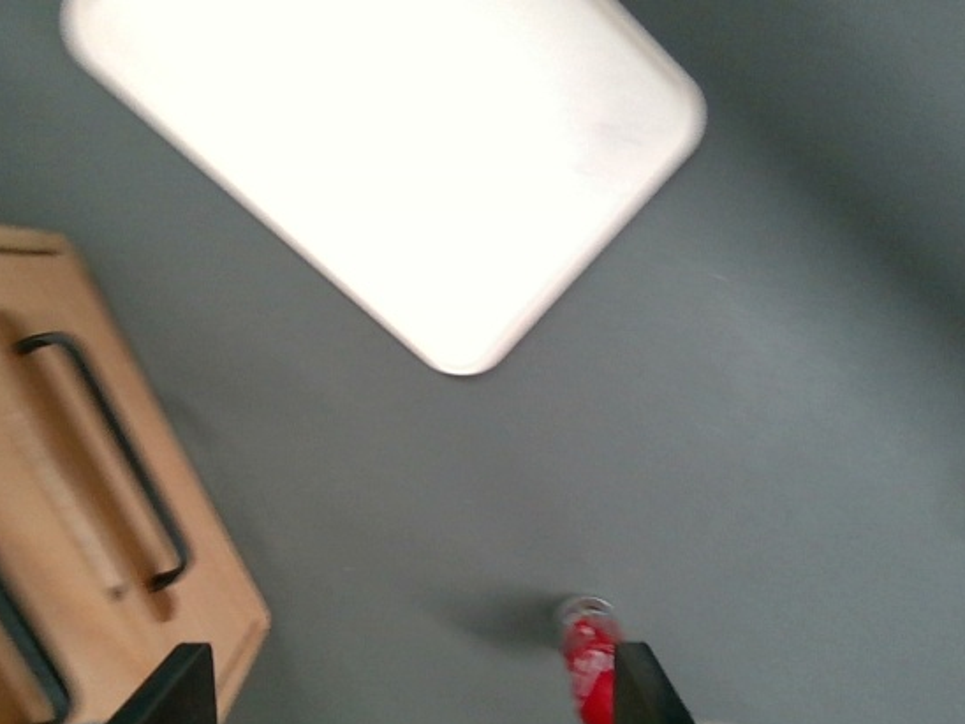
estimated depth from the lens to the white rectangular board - 49 centimetres
